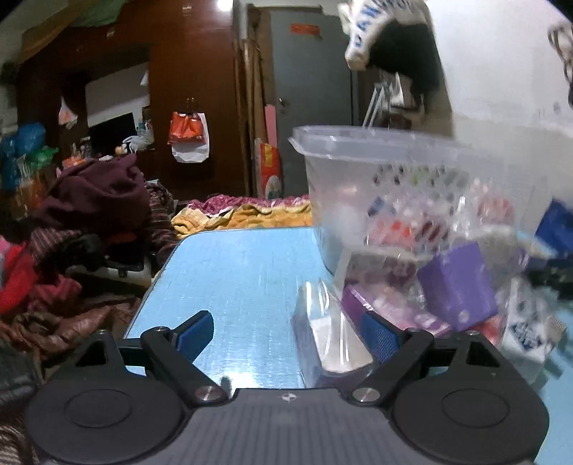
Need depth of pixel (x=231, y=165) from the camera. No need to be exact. Roughly 2.2 m.
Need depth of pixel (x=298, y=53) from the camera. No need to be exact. Roughly 2.0 m.
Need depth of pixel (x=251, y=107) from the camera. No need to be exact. Roughly 2.2 m.
